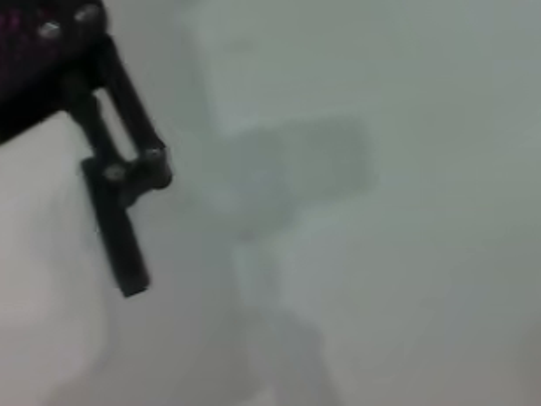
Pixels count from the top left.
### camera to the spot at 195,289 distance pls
417 millimetres

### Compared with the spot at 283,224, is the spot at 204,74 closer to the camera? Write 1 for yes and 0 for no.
0

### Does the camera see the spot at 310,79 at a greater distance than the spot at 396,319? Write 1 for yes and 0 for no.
1

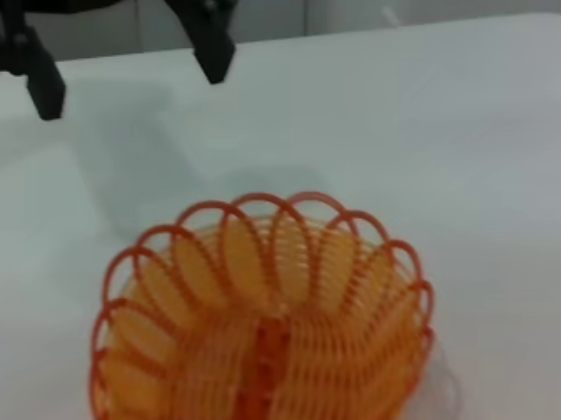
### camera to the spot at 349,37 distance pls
806 millimetres

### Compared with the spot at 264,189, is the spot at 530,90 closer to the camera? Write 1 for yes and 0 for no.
0

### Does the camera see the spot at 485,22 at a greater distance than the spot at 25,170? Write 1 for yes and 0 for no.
1

